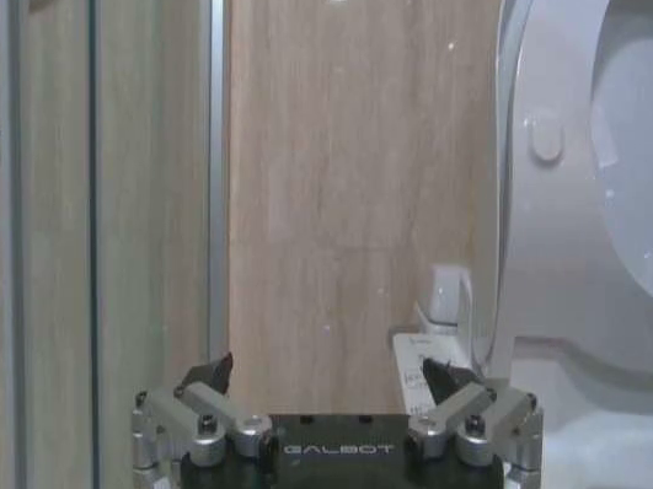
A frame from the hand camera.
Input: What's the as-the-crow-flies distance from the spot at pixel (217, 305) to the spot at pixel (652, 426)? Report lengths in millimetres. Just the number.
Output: 610
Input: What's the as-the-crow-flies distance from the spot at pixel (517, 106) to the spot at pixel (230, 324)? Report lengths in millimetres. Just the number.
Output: 517
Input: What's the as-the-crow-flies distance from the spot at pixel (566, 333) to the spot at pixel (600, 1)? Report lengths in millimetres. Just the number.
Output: 280
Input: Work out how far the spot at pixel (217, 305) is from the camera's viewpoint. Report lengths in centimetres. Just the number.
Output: 68.3
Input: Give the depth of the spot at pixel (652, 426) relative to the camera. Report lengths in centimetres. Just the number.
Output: 46.2
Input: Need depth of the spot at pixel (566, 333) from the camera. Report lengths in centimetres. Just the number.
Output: 44.1
